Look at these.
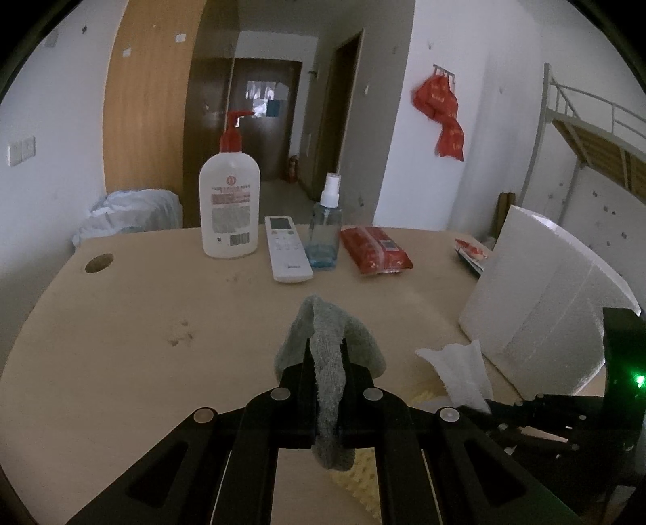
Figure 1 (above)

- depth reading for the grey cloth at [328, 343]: 9.1 centimetres.
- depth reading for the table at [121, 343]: 17.7 centimetres.
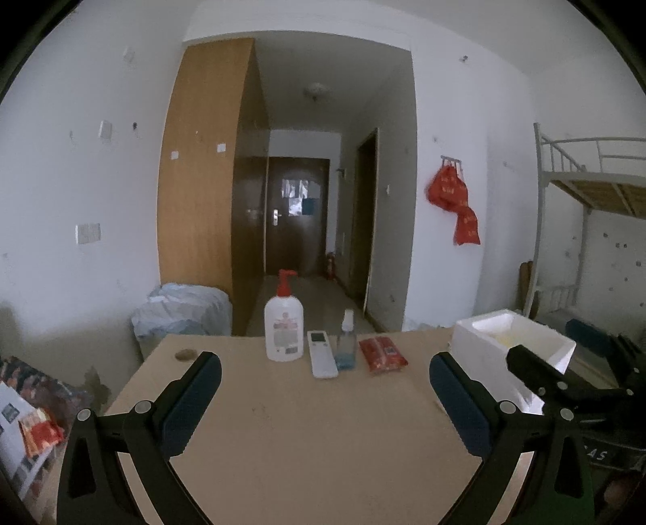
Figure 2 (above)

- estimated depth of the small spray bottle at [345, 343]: 47.4 centimetres.
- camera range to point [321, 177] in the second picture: 378.9 centimetres.
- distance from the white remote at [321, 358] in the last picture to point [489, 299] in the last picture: 204.0 centimetres.
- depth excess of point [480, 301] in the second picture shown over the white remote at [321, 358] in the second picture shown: 137.3 centimetres.
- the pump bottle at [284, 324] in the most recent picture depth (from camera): 47.5 centimetres.
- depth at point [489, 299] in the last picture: 188.1 centimetres.
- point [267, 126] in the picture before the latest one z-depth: 307.6 centimetres.
